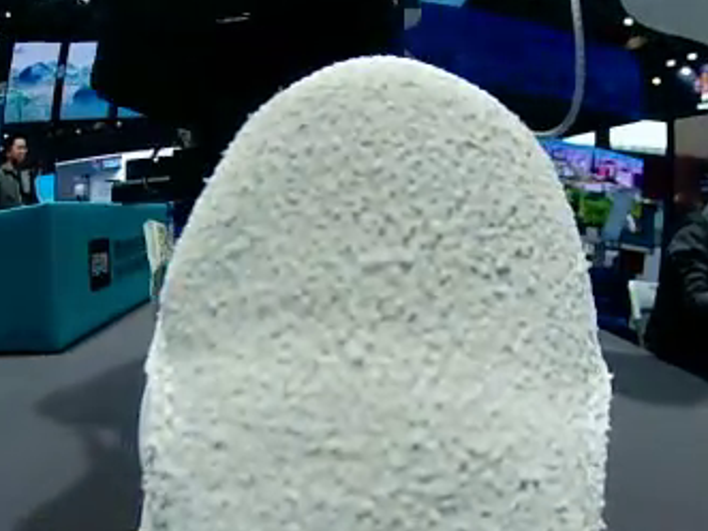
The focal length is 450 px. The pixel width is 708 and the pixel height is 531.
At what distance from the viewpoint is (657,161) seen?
3.704 metres

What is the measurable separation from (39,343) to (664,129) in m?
5.016

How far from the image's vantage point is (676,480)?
0.170m

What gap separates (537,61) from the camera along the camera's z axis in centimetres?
271.9

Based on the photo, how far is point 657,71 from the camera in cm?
344.5

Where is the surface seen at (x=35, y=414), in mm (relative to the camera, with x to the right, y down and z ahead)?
(-212, 84, 232)

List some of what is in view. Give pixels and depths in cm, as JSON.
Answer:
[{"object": "white shoe", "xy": [368, 407], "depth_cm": 4.9}]

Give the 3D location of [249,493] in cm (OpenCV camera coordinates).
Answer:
(-1.2, 2.5, 4.6)

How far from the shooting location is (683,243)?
1197 mm

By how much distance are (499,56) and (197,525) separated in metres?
3.164

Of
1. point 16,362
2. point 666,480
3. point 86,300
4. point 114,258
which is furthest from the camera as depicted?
point 114,258

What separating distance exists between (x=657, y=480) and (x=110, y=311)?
21.35 inches

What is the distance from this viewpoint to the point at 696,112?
128.28 inches

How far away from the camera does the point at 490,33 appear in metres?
2.681

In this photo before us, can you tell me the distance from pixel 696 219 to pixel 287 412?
1.656m

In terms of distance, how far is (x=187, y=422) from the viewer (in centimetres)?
5.1

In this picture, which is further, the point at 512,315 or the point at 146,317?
the point at 146,317

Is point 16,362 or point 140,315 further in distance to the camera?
point 140,315
